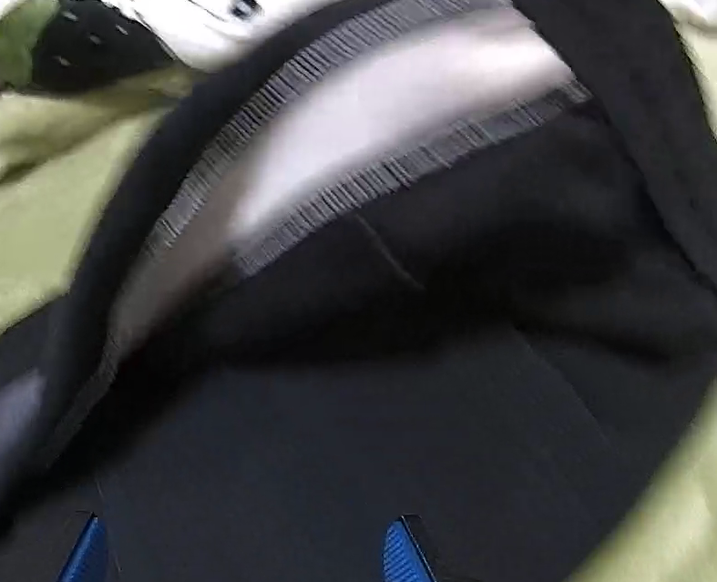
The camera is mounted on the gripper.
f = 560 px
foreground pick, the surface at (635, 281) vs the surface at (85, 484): surface at (635, 281)
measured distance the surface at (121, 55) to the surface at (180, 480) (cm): 43.5
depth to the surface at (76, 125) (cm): 49.6
